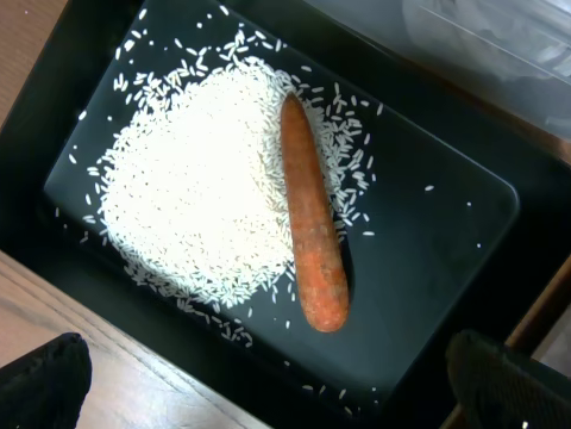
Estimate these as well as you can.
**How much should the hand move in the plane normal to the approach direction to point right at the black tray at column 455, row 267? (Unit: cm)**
You'd move 11.0 cm right and 5.2 cm down.

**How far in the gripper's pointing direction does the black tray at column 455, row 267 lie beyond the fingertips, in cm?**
11.5 cm along the approach axis.

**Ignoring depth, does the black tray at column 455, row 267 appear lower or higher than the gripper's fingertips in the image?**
In the image, the black tray at column 455, row 267 appears higher than the gripper's fingertips.

